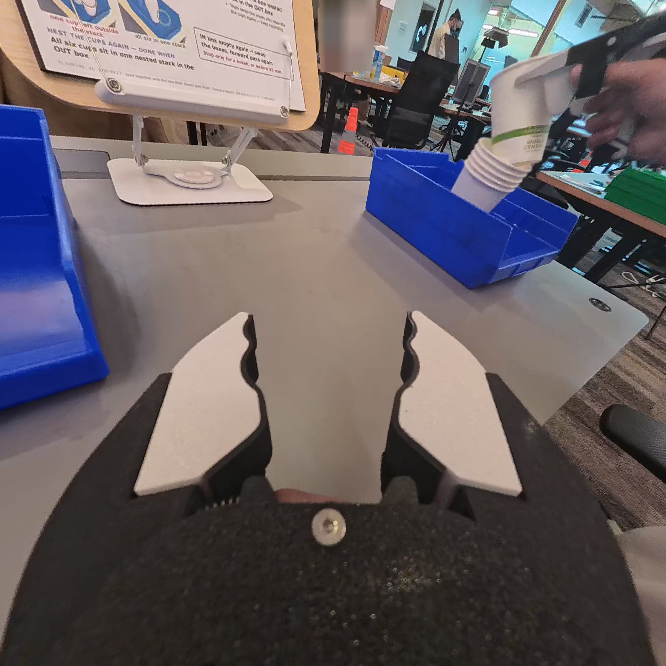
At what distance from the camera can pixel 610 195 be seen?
49.24 inches

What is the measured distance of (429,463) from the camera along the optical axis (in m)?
0.064

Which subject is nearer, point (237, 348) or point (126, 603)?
point (126, 603)

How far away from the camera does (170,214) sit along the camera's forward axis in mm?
386

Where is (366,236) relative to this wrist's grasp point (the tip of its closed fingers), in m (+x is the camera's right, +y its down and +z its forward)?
(0.058, -0.152, 0.325)

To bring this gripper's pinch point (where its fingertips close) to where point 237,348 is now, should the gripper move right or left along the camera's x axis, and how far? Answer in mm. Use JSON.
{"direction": "left", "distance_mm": 33}

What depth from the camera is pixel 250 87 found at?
1.177ft

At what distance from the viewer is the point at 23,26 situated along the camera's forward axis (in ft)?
0.812

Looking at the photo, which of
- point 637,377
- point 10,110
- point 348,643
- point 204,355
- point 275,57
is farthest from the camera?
point 637,377

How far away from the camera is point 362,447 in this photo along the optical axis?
215 mm

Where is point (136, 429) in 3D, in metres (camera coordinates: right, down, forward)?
(-0.050, 0.024, 0.071)

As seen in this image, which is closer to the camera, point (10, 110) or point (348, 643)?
point (348, 643)

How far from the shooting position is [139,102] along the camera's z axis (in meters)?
0.297

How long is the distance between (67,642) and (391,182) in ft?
1.756

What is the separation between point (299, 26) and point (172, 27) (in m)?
0.173

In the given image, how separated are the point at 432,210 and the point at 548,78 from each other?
0.592 feet

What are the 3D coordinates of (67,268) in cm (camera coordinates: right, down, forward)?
(-13.7, -3.3, 14.5)

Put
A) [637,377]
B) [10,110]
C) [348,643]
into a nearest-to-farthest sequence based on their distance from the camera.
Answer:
[348,643] < [10,110] < [637,377]

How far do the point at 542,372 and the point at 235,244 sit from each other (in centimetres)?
40.6

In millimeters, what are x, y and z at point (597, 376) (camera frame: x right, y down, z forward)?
(1435, 236, 1516)

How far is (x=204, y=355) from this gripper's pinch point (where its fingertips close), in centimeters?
6.6

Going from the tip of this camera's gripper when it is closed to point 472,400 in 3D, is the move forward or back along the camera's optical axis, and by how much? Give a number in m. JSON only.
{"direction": "back", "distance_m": 0.064}

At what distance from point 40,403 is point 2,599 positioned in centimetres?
10.6

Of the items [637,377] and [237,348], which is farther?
[637,377]

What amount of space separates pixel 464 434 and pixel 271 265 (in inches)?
12.76

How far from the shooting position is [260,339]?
0.877 feet

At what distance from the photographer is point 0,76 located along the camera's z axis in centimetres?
100.6
